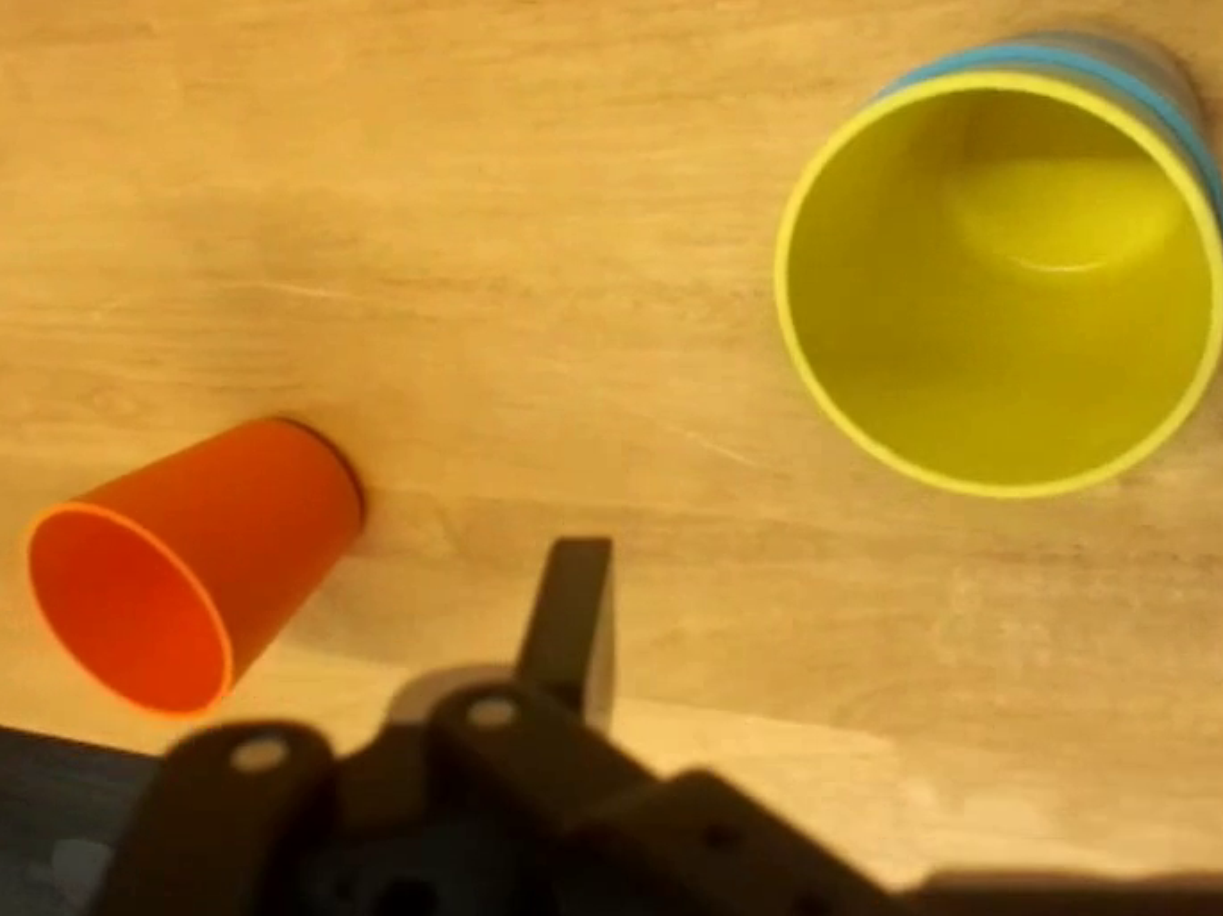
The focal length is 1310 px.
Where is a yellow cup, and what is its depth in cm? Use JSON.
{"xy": [1004, 240], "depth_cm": 30.9}
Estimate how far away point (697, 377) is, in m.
0.378
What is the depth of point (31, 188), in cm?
44.5
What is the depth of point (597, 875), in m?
0.092
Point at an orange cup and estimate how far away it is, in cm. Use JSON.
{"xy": [211, 600], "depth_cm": 37.5}
